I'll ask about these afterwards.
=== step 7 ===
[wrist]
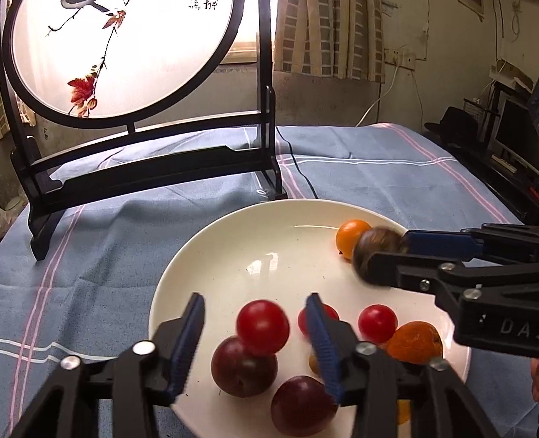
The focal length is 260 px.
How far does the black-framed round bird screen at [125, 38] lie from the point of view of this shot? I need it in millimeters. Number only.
199
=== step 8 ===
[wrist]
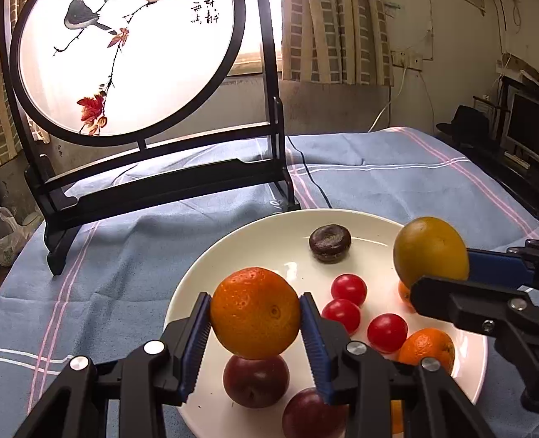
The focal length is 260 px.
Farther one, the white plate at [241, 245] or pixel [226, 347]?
white plate at [241, 245]
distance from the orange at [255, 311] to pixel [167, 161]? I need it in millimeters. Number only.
457
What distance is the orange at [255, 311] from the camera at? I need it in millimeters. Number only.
99
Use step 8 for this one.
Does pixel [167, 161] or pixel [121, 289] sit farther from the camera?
pixel [167, 161]
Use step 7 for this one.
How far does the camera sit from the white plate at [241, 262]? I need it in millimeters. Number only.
236
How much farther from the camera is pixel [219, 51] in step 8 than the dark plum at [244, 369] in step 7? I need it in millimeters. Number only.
126
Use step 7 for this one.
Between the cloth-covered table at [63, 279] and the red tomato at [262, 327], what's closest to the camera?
red tomato
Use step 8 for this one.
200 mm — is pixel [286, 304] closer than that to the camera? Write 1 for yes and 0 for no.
1
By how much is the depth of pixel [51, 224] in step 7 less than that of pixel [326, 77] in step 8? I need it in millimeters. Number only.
464
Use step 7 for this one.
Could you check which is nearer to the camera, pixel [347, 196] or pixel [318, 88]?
pixel [347, 196]
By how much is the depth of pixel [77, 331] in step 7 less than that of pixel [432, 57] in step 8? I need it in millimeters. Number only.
702
